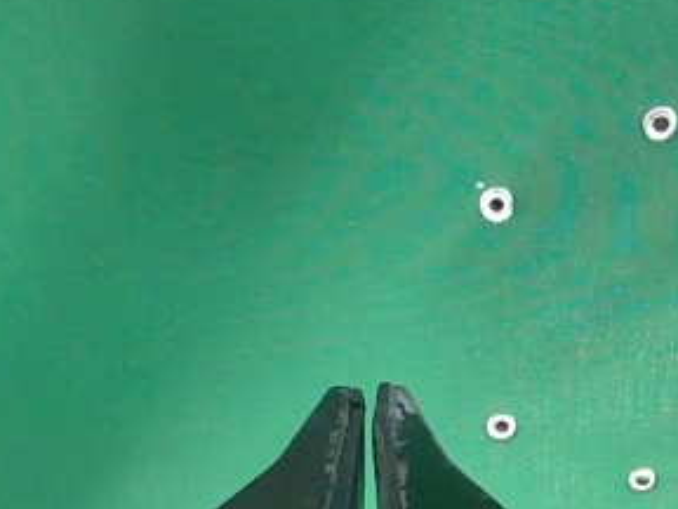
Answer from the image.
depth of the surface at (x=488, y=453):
20.8 cm
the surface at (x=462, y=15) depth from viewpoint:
17.1 cm
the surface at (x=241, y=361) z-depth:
20.7 cm
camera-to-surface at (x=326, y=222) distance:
19.0 cm
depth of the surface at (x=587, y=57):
17.1 cm
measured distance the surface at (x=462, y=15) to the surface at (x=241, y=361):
8.9 cm
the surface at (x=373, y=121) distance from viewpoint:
18.1 cm
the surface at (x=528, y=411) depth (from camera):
20.2 cm
